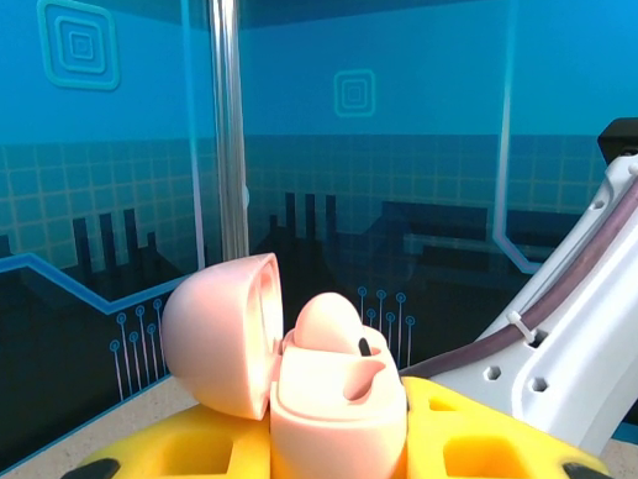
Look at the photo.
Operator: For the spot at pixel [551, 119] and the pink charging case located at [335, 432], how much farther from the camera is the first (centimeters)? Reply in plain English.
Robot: The additional distance from the camera to the spot at pixel [551, 119], beyond the pink charging case located at [335, 432], is 59.3 cm.
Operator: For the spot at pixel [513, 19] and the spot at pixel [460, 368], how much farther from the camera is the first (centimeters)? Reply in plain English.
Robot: The additional distance from the camera to the spot at pixel [513, 19], beyond the spot at pixel [460, 368], is 45.0 cm.
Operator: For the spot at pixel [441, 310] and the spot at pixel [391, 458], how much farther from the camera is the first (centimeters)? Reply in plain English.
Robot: The additional distance from the camera to the spot at pixel [441, 310], beyond the spot at pixel [391, 458], is 73.2 cm.
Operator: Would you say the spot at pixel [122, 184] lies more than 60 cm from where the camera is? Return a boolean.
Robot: true
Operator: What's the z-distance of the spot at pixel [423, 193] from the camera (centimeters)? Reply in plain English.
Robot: The depth at the spot at pixel [423, 193] is 76.8 cm.
